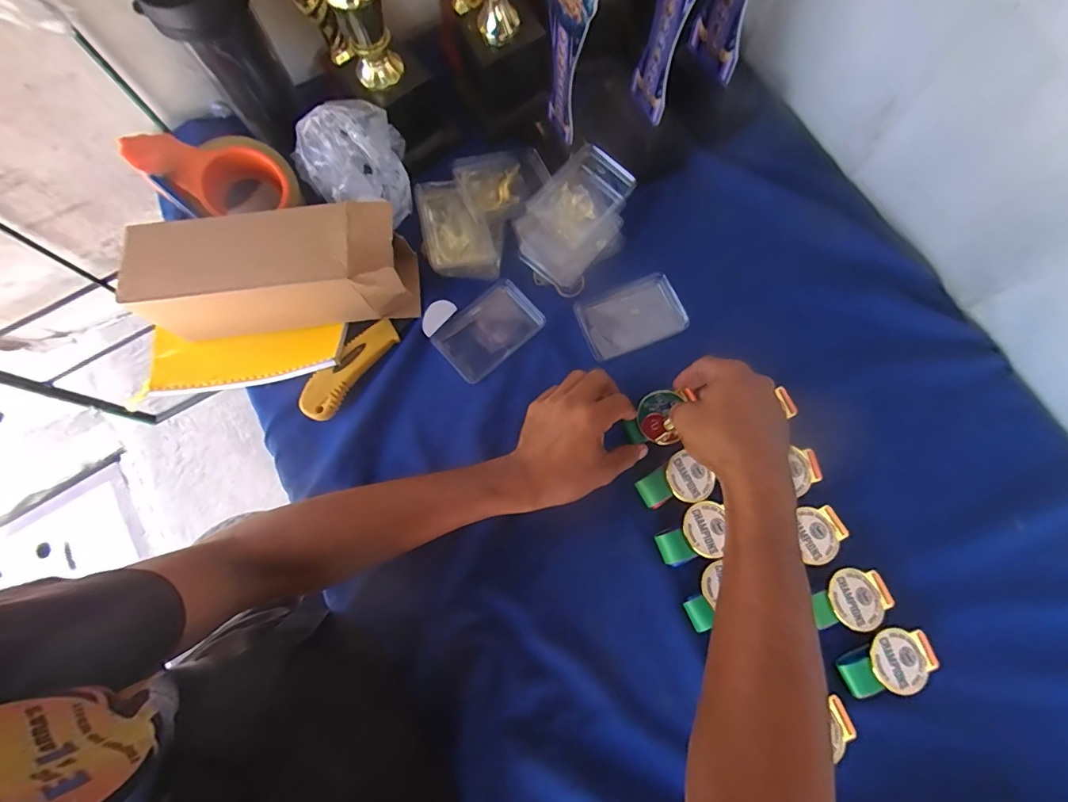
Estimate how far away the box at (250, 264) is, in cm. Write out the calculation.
Opposite edges: (116, 290), (417, 258)
Actual span ~ 29.8 cm
Span in the image = sqrt((417 - 116)**2 + (290 - 258)**2) = 303 px
Focal length ~ 460 px
Distance from the camera = focal length * actual span / span in the image = 460 * 29.8 / 303 = 45.2 cm
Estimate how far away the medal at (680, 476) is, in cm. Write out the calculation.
Opposite edges: (648, 508), (705, 467)
Actual span ~ 6.6 cm
Span in the image = sqrt((705 - 648)**2 + (508 - 467)**2) = 70 px
Distance from the camera = focal length * actual span / span in the image = 460 * 6.6 / 70 = 43.4 cm
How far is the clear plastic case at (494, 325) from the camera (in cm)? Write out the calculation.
Opposite edges: (449, 363), (527, 298)
Actual span ~ 10.7 cm
Span in the image = sqrt((527 - 449)**2 + (363 - 298)**2) = 102 px
Distance from the camera = focal length * actual span / span in the image = 460 * 10.7 / 102 = 48.3 cm
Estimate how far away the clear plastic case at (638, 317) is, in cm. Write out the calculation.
Opposite edges: (584, 335), (678, 299)
Actual span ~ 10.7 cm
Span in the image = sqrt((678 - 584)**2 + (335 - 299)**2) = 101 px
Distance from the camera = focal length * actual span / span in the image = 460 * 10.7 / 101 = 48.7 cm
